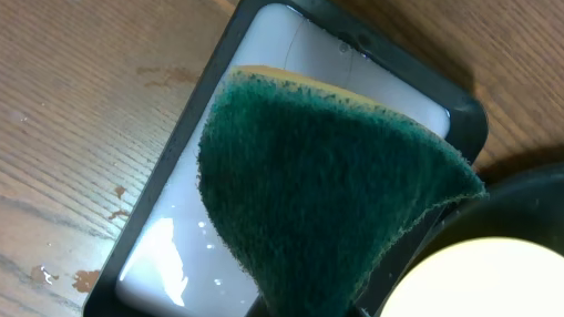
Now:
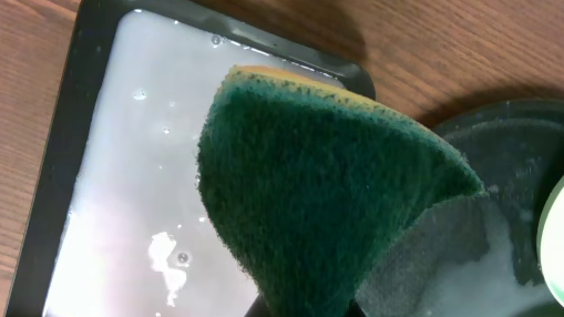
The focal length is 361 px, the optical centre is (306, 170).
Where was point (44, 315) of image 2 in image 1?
[122, 278]
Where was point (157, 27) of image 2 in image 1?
[291, 23]
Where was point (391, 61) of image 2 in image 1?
[493, 100]
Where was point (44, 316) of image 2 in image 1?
[122, 279]
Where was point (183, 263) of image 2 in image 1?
hidden
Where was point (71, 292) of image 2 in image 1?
[148, 259]
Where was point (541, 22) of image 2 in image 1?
out of view
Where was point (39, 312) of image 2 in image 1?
[117, 274]
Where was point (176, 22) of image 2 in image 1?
[310, 23]
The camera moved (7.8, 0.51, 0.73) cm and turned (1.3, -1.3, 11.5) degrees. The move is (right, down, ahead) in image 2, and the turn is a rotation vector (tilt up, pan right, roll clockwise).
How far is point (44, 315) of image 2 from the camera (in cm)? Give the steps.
In image 1: (122, 278)
Lens distortion: small
Without the rotation = (122, 278) rotated by (-1.3, 1.3, -11.5) degrees = (157, 319)
Shift in x = 157 - 44 = 113 px
Pixels from centre = 157 - 306 = -149 px
Depth = (focal length × move right - pixels from centre × move ahead) / shift = (361 × 7.8 - (-149) × 0.73) / 113 = (2815.8 - (-108.77)) / 113 = 2924.57 / 113 = 25.9 cm
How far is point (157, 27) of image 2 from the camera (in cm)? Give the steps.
In image 1: (291, 23)
Lens distortion: small
Without the rotation = (291, 23) rotated by (-1.3, 1.3, -11.5) degrees = (271, 38)
Shift in x = 271 - 157 = 114 px
Pixels from centre = 271 - 306 = -35 px
Depth = (focal length × move right - pixels from centre × move ahead) / shift = (361 × 7.8 - (-35) × 0.73) / 114 = (2815.8 - (-25.55)) / 114 = 2841.35 / 114 = 24.9 cm
